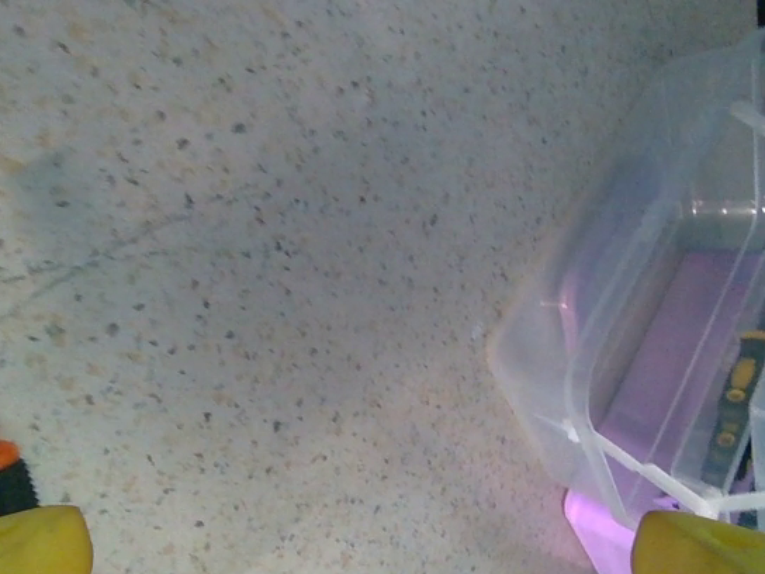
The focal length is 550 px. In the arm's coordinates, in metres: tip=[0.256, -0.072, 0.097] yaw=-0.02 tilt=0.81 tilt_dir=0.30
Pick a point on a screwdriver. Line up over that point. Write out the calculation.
Screwdriver: pixel (0, 488)
Spot straight below the gripper: (140, 406)
Gap right in the picture: about -0.038 m
Gap up in the picture: about -0.007 m
Picture right, in the arm's axes = (cos(yaw), sin(yaw)) = (cos(-0.02), sin(-0.02)) = (1.000, -0.020)
Picture up, in the arm's axes = (-sin(yaw), cos(yaw)) = (0.020, 1.000)
Move = gap right * picture right + gap up * picture up = -0.038 * (1.000, -0.020) + (-0.007) * (0.020, 1.000) = (-0.038, -0.006) m
Goal = tip + move = (0.256, -0.072) + (-0.038, -0.006) = (0.218, -0.078) m
Distance to move = sqrt((-0.038)^2 + (-0.006)^2) = 0.038 m
Lined up before moving (within 0.02 m)? 0.038 >= 0.02, so no
